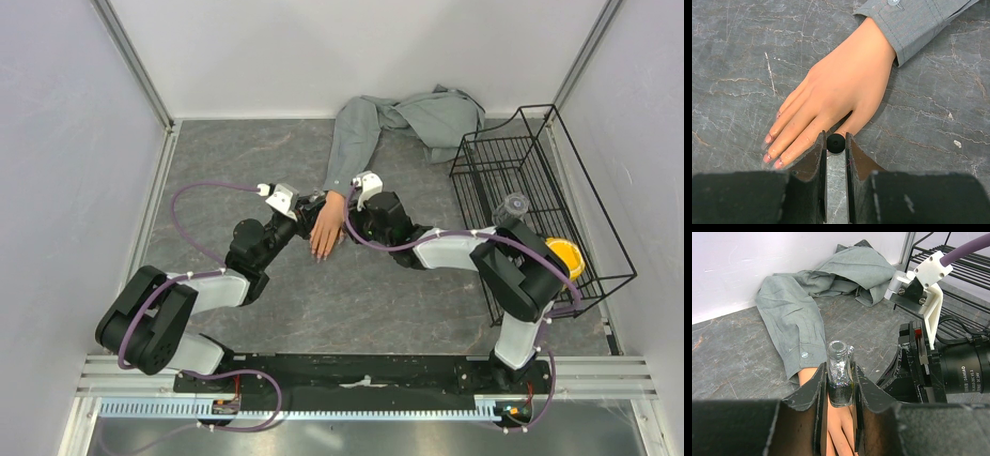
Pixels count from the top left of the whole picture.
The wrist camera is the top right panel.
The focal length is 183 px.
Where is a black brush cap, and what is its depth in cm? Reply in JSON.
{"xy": [835, 144], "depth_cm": 13.0}
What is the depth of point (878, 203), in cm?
3.5
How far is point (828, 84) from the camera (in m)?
0.18
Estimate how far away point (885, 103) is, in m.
0.20
